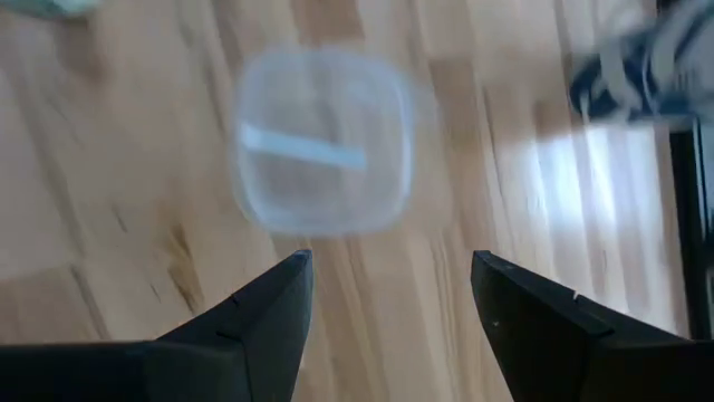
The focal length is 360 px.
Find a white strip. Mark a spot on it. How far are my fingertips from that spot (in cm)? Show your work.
Where the fingertips would meet: pixel (396, 264), depth ~ 10.9 cm
White strip: pixel (308, 150), depth ~ 22.0 cm
Ahead = object depth - fingertip depth = 22.0 - 10.9 = 11.1 cm
Right of the fingertips ~ -4.2 cm
Down from the fingertips ~ -5.0 cm
Straight-line distance = sqrt(ahead**2 + right**2 + down**2) = sqrt(11.1**2 + (-4.2)**2 + (-5.0)**2) = 12.9 cm
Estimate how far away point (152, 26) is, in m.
0.185
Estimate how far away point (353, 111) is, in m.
0.230
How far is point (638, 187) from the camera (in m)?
0.352
